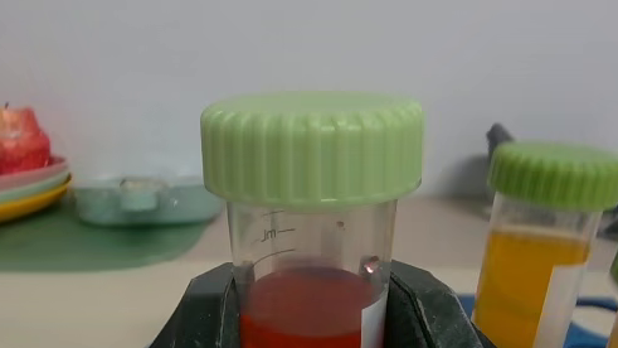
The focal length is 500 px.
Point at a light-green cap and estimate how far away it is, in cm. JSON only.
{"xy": [306, 150], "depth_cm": 6.6}
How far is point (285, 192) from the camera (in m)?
0.068
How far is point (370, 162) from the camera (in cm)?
6.7
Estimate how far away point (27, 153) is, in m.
0.495
